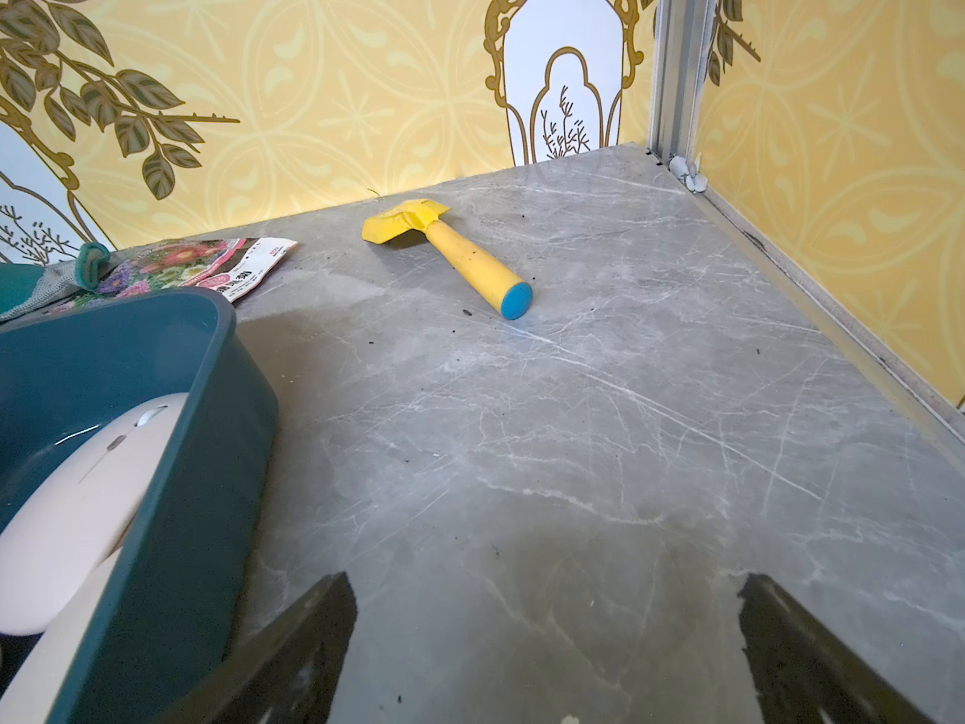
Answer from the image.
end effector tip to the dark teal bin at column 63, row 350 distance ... 275mm.
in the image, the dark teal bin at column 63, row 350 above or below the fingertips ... Above.
